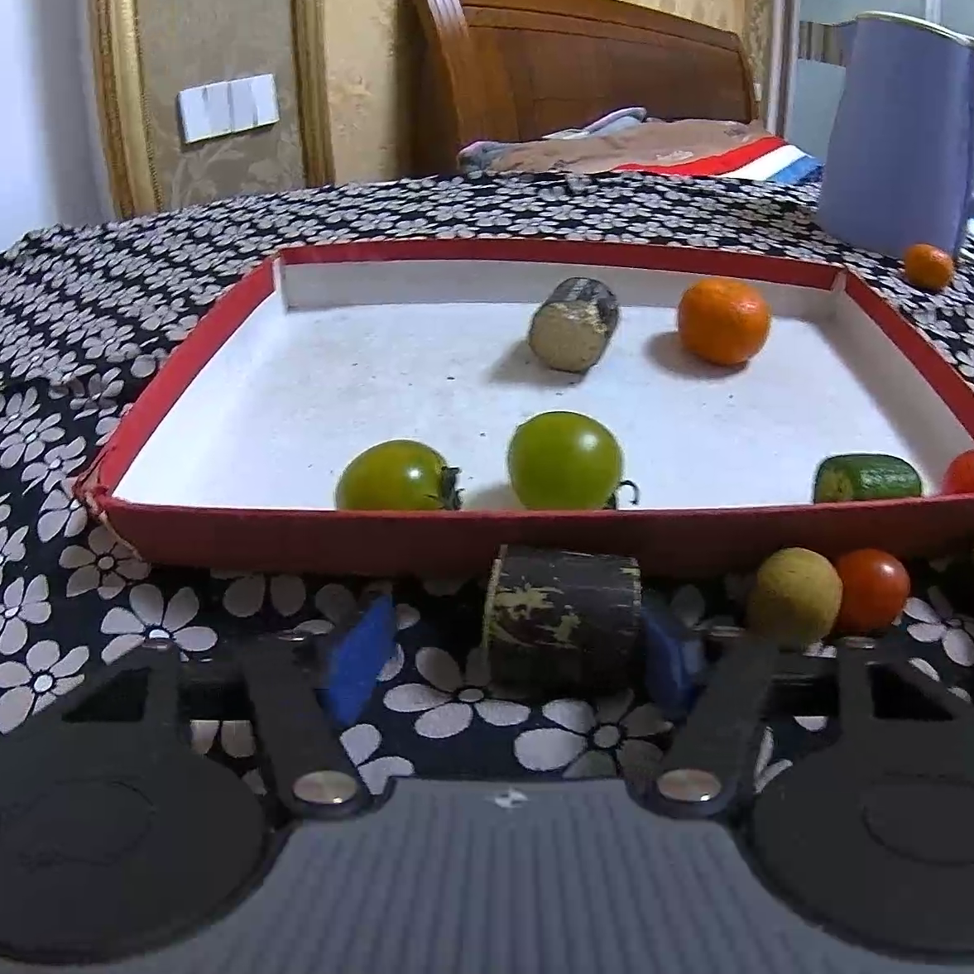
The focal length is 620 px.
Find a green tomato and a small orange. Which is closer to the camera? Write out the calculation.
Green tomato: at (563, 460), depth ≈ 17.9 cm
Small orange: at (723, 318), depth ≈ 25.7 cm
Comparison: 17.9 < 25.7
Closer to the camera: green tomato
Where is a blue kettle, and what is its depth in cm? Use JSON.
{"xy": [898, 165], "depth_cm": 42.7}
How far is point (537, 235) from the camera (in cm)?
44.1
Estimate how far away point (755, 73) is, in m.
2.363
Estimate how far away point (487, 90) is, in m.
1.141
